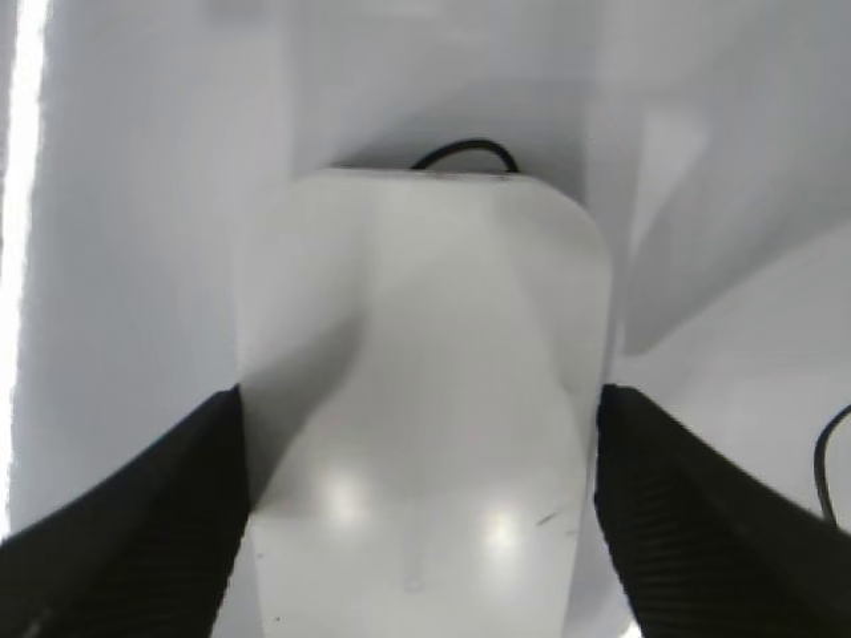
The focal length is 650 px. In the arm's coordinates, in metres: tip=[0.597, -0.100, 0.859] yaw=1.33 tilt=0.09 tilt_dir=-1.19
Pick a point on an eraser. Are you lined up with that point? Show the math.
Eraser: at (426, 398)
Spot straight below the gripper: (422, 431)
Offset right in the image ≈ 0.001 m
Offset up in the image ≈ 0.013 m
Image right, in the arm's axes = (cos(yaw), sin(yaw)) = (cos(1.33), sin(1.33)) = (0.238, 0.971)
Image up, in the arm's axes = (-sin(yaw), cos(yaw)) = (-0.971, 0.238)
Move = offset right × image right + offset up × image up = 0.001 × (0.238, 0.971) + 0.013 × (-0.971, 0.238) = (-0.012, 0.004) m
Target = tip + move = (0.597, -0.100) + (-0.012, 0.004) = (0.585, -0.096) m
Distance to move = √((-0.012)² + 0.004²) = 0.013 m
Lined up (within 0.02 m)? 0.013 < 0.02, so yes
